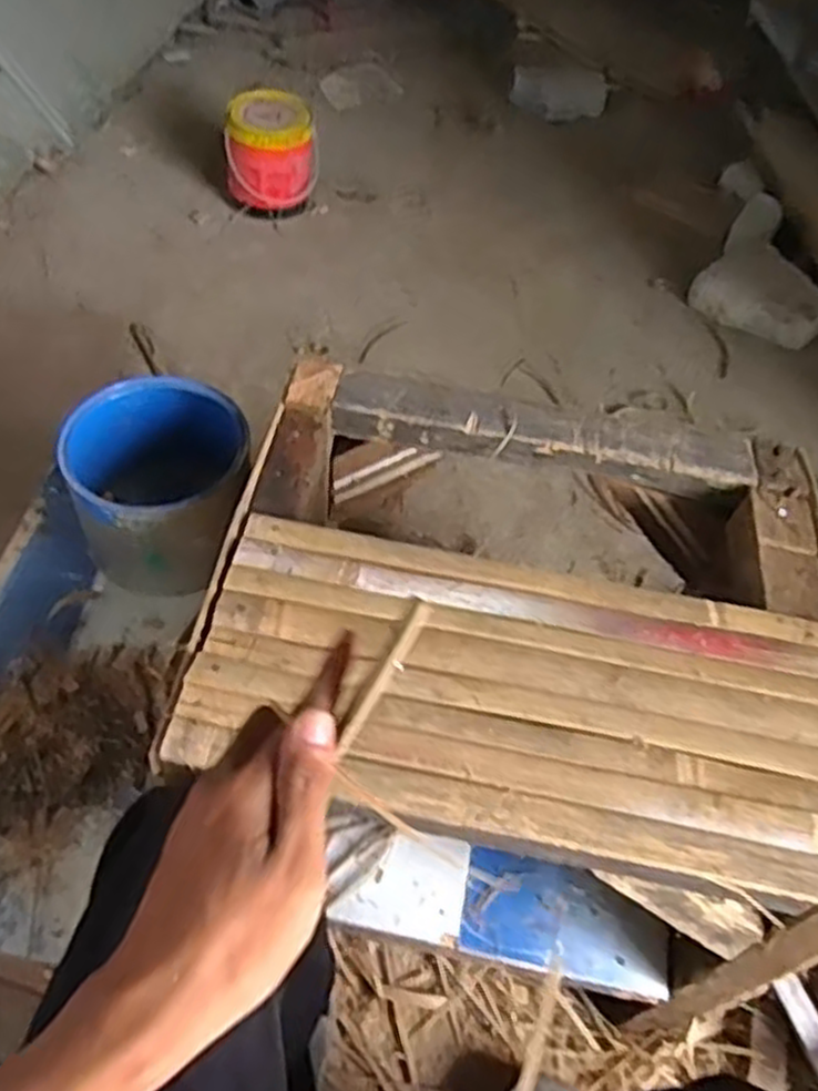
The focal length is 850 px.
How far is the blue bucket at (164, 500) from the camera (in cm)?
73.3
